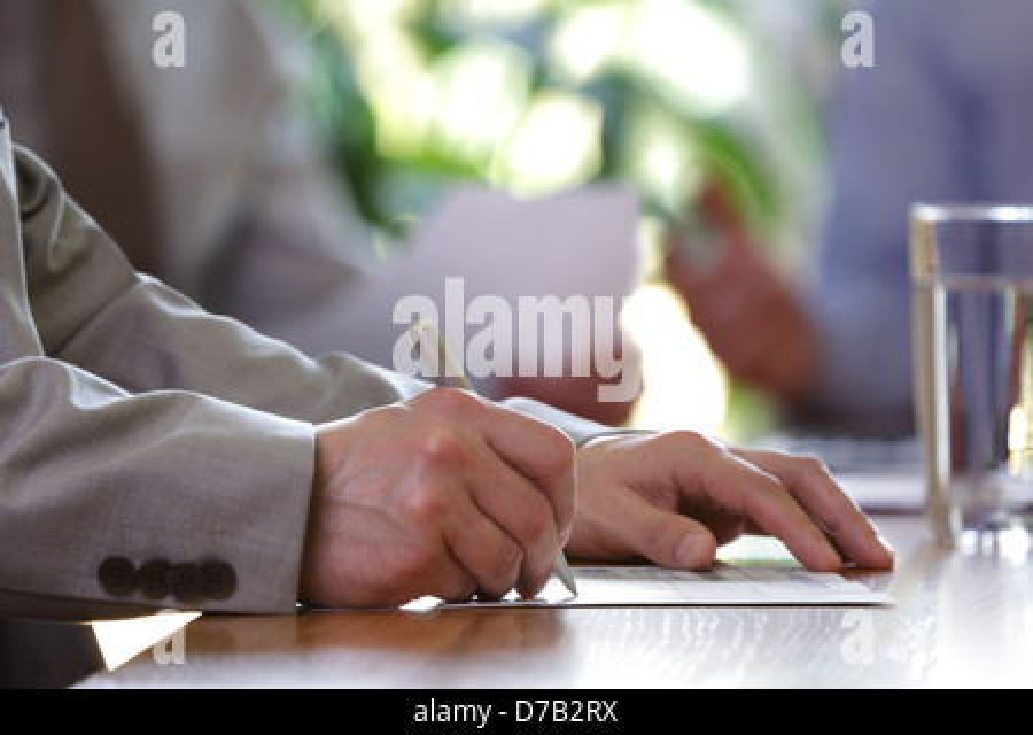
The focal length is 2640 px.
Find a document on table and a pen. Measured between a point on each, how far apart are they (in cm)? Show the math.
Document on table: at (692, 589), depth ≈ 109.8 cm
Pen: at (457, 380), depth ≈ 109.3 cm
Difference across the image ≈ 13.0 cm
Depth difference = 109.8 - 109.3 = 0.5 cm
Straight-line distance = sqrt(difference across the image^2 + depth difference^2) = sqrt(13.0^2 + 0.5^2) = 13.0 cm
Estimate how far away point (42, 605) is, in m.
1.05
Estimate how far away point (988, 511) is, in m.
1.33
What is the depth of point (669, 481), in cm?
119.2
